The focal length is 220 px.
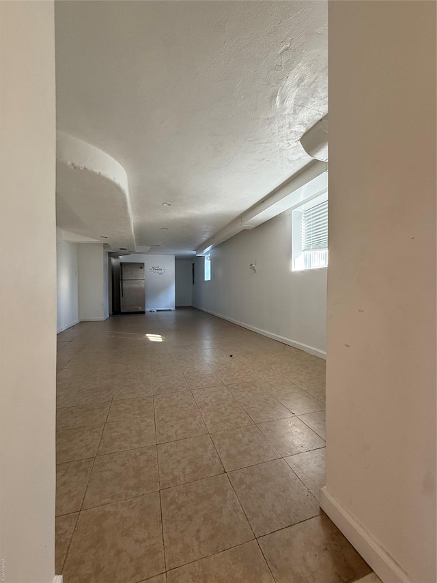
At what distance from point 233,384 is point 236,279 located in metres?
4.09

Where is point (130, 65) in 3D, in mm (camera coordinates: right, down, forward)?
(-554, -1426, 1416)

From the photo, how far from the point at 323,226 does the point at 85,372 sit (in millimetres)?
3888

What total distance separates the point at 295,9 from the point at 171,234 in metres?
5.27

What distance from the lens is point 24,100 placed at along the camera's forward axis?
1.85ft

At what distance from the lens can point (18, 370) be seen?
1.73 feet

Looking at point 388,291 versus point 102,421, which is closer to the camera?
point 388,291

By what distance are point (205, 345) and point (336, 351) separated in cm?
338

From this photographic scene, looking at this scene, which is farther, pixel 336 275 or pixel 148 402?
pixel 148 402

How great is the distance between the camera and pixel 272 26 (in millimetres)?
1233

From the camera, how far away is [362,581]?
0.80m

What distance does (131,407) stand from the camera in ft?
6.70

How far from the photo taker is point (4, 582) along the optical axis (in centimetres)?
47

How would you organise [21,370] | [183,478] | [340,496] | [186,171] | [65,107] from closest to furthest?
[21,370], [340,496], [183,478], [65,107], [186,171]

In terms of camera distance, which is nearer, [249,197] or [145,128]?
[145,128]

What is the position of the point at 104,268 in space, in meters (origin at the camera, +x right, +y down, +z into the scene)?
(-3.82, -0.76, 7.53)

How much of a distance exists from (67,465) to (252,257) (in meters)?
4.76

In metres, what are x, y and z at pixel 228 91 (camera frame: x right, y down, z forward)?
(0.07, -1.44, 1.62)

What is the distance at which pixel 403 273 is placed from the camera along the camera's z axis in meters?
0.73

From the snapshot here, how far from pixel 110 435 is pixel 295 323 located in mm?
3144

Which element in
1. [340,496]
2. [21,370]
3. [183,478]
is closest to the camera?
[21,370]

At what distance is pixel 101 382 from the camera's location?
259 cm

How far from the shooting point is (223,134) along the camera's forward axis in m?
2.09
